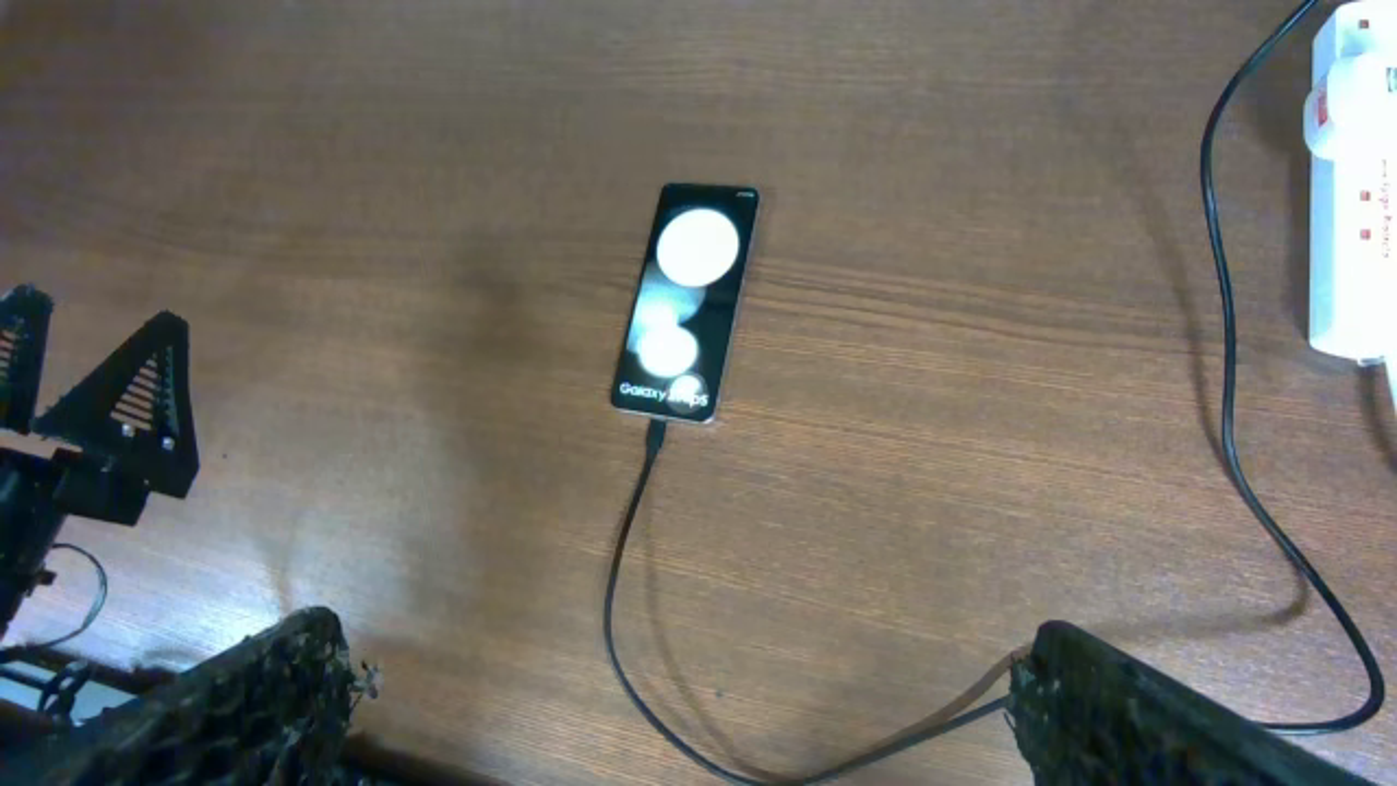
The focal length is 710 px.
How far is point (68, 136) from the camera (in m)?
0.689
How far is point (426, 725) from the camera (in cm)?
43.8
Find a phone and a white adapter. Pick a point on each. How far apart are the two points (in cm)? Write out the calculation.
Phone: pixel (671, 363), depth ≈ 46.7 cm
White adapter: pixel (1350, 105), depth ≈ 36.4 cm
Difference across the image ≈ 37.7 cm
Depth difference = 46.7 - 36.4 = 10.3 cm
Straight-line distance = √(difference across the image² + depth difference²) = √(37.7² + 10.3²) = 39.1 cm
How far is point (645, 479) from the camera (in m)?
0.450
